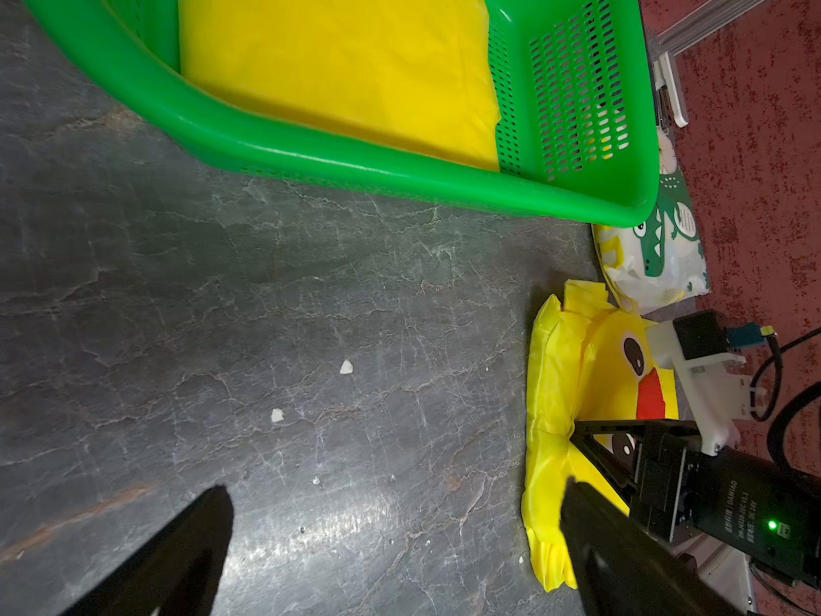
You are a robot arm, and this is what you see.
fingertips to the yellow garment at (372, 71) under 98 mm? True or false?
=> false
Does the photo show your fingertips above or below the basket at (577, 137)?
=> In the photo, the fingertips are below the basket at (577, 137).
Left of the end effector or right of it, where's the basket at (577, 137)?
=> Right for the basket at (577, 137).
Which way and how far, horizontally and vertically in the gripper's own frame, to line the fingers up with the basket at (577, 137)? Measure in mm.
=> To center the basket at (577, 137) on the tool axis, the gripper moves 164 mm to the right and 74 mm up.
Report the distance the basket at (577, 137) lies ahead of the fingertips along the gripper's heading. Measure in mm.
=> 284 mm or so.
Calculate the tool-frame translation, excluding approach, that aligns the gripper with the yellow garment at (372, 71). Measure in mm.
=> You'd move 16 mm to the left and 113 mm up.
